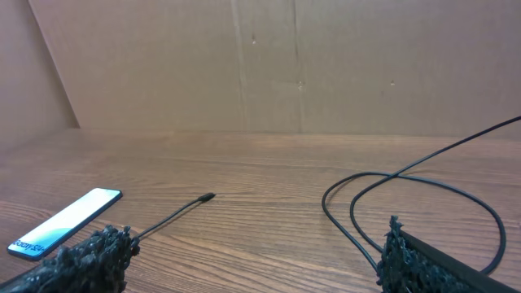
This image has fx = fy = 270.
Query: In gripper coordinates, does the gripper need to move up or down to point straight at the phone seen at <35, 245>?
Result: Down.
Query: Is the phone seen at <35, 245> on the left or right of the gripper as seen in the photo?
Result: Left.
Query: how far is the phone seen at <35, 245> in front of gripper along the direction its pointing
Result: 21.4 centimeters.
